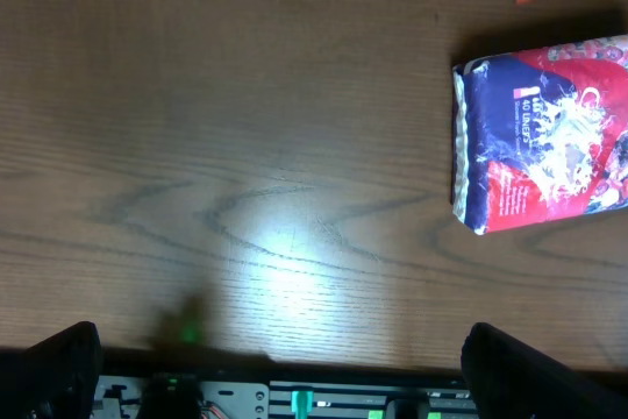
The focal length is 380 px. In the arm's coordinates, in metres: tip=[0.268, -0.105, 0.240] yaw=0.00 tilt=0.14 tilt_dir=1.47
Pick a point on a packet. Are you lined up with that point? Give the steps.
Packet: at (556, 134)
Spot straight below the gripper: (274, 158)
Error right in the picture ≈ 0.219 m
Error up in the picture ≈ 0.028 m
Picture right, in the arm's axes = (cos(yaw), sin(yaw)) = (cos(0.00), sin(0.00)) = (1.000, 0.000)
Picture up, in the arm's axes = (-sin(yaw), cos(yaw)) = (0.000, 1.000)
Move = error right * picture right + error up * picture up = 0.219 * (1.000, 0.000) + 0.028 * (0.000, 1.000) = (0.219, 0.028) m
Target = tip + move = (0.268, -0.105) + (0.219, 0.028) = (0.487, -0.077) m
Length of the move = sqrt(0.219^2 + 0.028^2) = 0.221 m
Lined up (within 0.02 m)? 0.221 >= 0.02, so no
